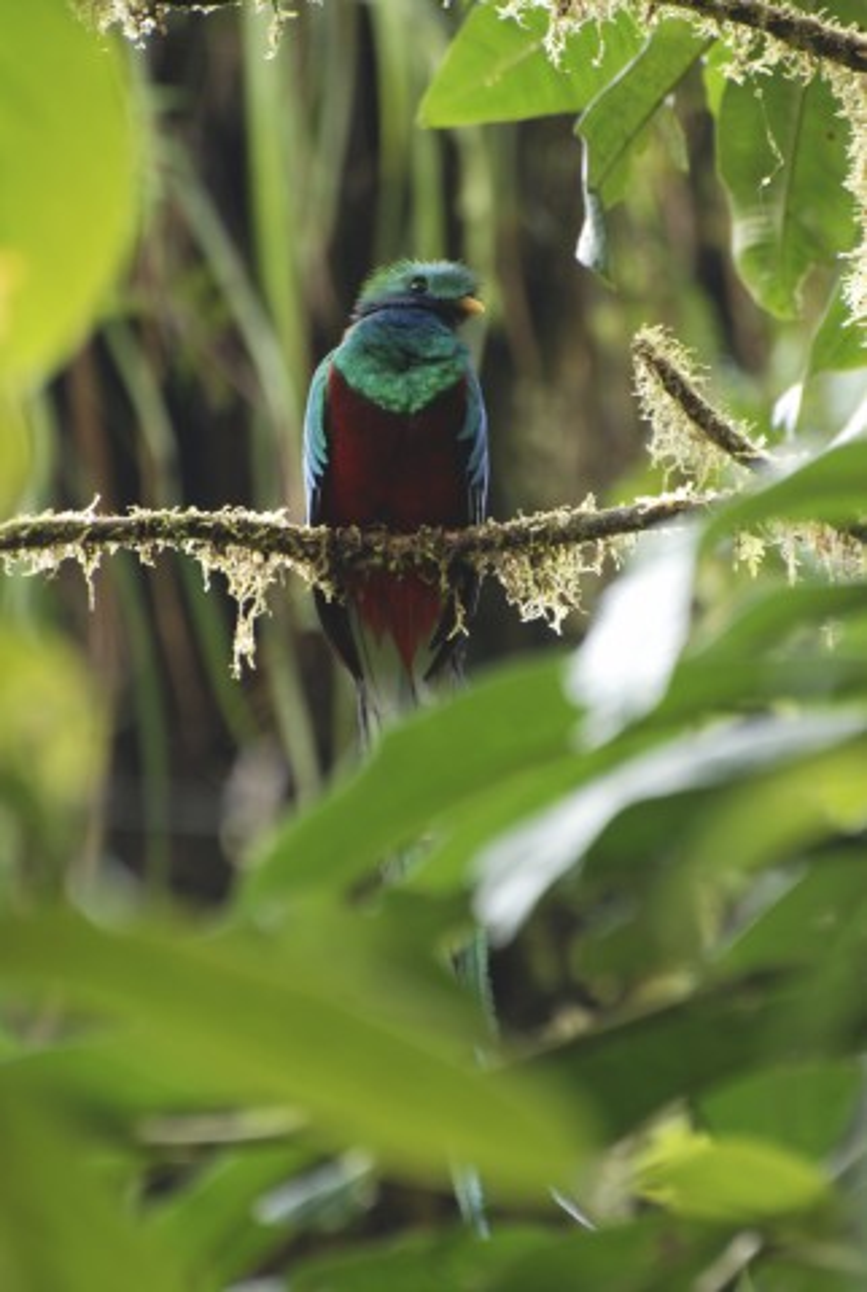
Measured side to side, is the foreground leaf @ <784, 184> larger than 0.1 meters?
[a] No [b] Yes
[a]
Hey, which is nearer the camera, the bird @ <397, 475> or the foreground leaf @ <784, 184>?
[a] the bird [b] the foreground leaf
[b]
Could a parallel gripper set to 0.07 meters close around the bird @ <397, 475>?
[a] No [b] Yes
[a]
